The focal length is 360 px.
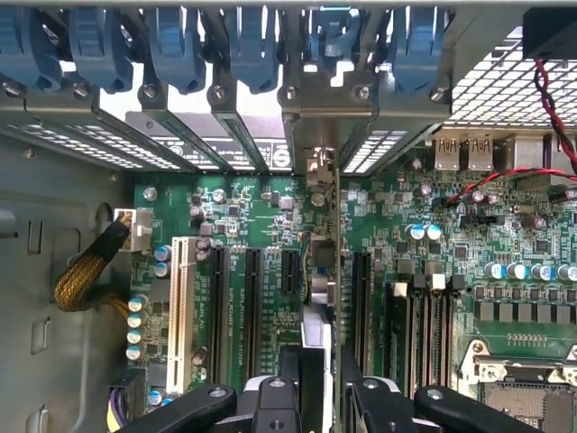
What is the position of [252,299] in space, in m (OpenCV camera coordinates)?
(-0.020, 0.046, 0.207)

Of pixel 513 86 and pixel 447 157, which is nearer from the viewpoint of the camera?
pixel 513 86

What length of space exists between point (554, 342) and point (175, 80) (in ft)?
0.775

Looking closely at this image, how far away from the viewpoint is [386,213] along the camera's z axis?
0.207 meters

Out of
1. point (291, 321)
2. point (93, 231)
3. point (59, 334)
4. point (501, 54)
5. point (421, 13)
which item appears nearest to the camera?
point (421, 13)

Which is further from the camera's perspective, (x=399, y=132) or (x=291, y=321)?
(x=291, y=321)

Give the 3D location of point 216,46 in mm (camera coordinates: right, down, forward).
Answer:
(-20, -48, 97)

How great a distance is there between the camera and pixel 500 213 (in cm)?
20.4

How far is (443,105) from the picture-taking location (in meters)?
0.099

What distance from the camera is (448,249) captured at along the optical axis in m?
0.205

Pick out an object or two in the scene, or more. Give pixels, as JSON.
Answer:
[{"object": "gpu", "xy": [323, 298]}]

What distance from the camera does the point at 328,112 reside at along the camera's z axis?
0.101 m

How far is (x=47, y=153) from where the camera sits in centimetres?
15.1

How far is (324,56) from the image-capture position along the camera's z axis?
0.097m

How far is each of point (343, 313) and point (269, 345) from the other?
4.8 centimetres

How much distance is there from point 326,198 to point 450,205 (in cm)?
6.9

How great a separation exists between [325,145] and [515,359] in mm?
168

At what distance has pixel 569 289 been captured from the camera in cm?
20.1
